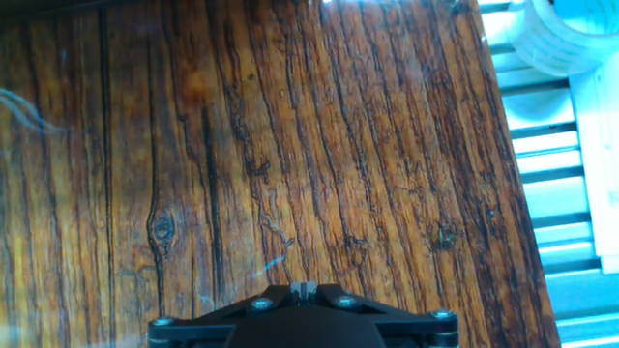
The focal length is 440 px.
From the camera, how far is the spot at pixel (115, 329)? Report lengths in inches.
About 15.2 in.
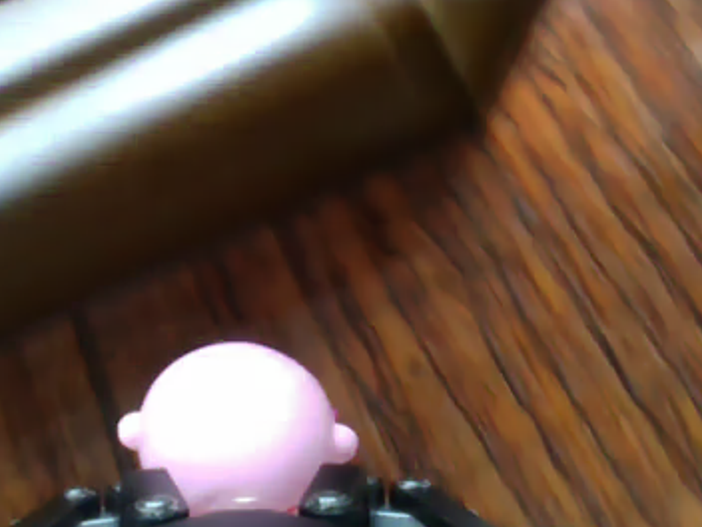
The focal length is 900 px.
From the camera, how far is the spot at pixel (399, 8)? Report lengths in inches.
About 16.7 in.
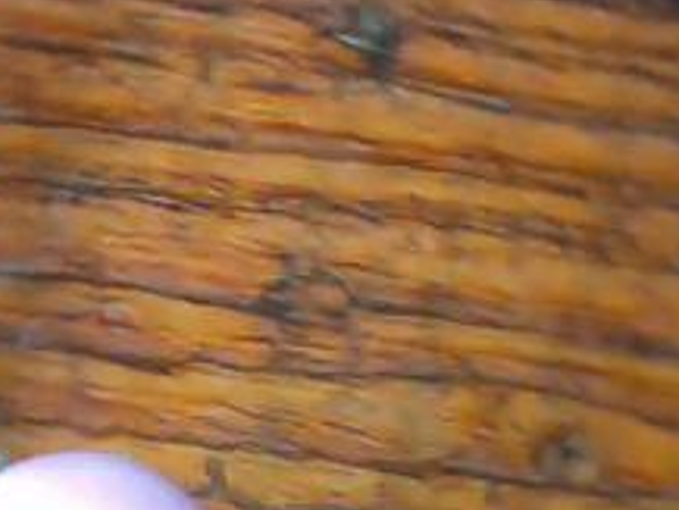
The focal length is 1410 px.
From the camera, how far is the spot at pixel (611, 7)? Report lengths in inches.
About 16.9 in.
